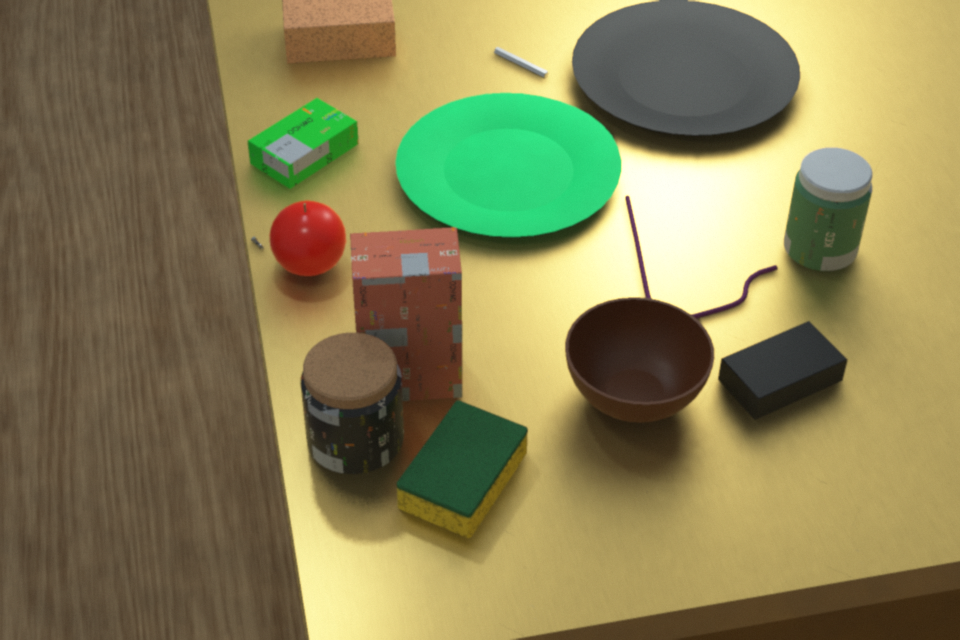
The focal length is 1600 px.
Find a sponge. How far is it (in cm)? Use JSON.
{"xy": [462, 468], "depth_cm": 141.0}
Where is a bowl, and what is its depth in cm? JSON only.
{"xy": [638, 358], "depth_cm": 154.4}
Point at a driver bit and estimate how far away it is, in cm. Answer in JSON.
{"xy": [521, 62], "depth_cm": 188.6}
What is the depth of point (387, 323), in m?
1.44
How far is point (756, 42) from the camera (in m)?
1.91
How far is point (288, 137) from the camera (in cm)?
174.1
